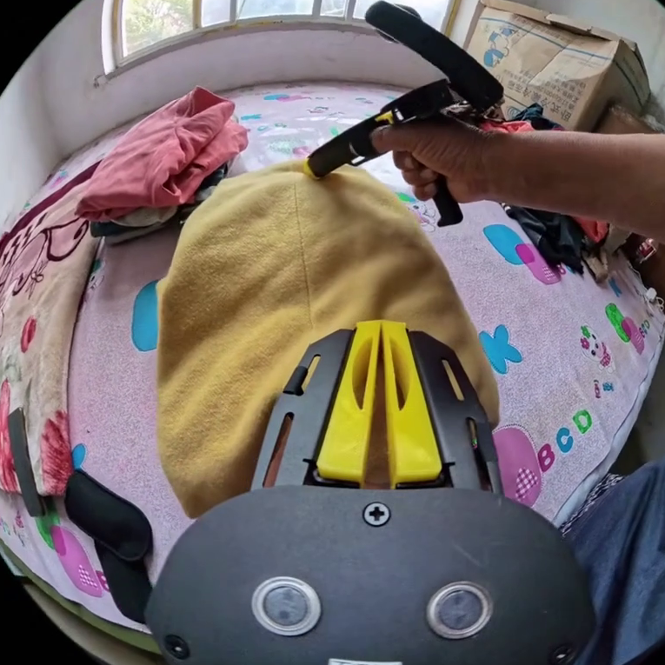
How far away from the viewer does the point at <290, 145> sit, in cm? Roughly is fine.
57
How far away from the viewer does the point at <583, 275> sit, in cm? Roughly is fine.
42
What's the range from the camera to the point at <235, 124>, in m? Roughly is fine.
0.42
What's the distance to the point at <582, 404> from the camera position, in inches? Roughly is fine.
10
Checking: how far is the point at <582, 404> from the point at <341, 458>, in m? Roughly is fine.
0.48
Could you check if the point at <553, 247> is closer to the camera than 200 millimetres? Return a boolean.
false
